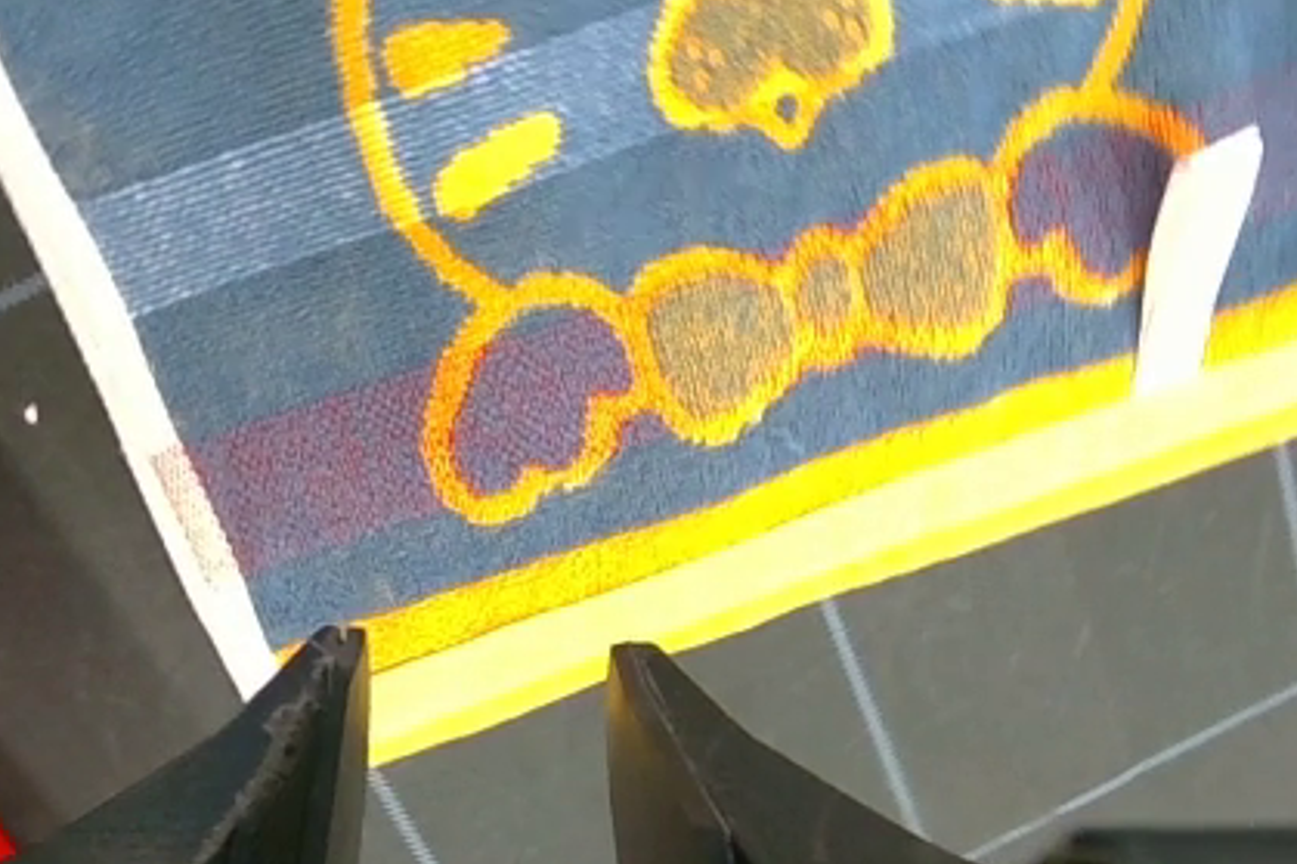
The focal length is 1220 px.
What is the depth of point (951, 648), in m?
0.276
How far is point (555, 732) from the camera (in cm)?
26.5
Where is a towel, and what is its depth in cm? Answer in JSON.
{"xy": [589, 196], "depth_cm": 22.1}
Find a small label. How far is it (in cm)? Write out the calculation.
Position in the image: (1208, 196)
Edge pixels: (1150, 392), (1225, 136)
Apparent size = sqrt((1225 - 1150)**2 + (392 - 136)**2) = 267 px
Actual size ~ 5.2 cm
Depth = focal length * actual size / apparent size = 1220 * 5.2 / 267 = 23.8 cm
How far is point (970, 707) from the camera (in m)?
0.282
